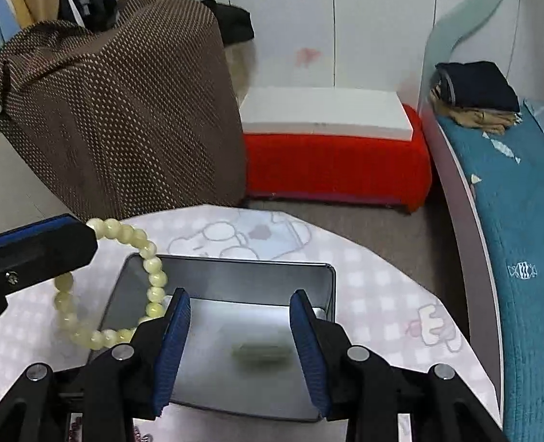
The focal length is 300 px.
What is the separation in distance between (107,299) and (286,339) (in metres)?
0.173

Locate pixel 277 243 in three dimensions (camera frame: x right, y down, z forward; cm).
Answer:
(0.5, 2.1, 27.4)

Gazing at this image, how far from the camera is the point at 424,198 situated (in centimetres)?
107.5

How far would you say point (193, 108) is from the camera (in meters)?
0.707

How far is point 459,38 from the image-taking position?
827mm

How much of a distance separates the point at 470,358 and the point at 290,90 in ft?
3.834

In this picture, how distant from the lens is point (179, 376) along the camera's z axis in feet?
0.643

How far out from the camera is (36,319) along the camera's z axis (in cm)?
23.2

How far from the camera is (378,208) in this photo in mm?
1205

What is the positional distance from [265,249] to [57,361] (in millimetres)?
230

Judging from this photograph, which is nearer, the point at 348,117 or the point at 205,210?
the point at 205,210

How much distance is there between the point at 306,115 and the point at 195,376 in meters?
0.965

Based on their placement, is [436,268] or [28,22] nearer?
[28,22]

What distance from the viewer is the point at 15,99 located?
1.638 ft

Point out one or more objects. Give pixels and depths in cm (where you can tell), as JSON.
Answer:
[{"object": "round table", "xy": [375, 294], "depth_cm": 23.2}, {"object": "bracelet", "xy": [155, 274]}, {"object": "brown dotted covered block", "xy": [123, 100], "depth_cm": 48.3}, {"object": "red bench", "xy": [336, 169], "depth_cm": 105.0}]

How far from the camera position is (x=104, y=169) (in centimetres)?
62.8

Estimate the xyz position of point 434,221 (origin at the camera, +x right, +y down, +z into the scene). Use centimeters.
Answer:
(68.9, 0.0, 113.2)

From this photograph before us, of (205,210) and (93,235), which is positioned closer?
(93,235)
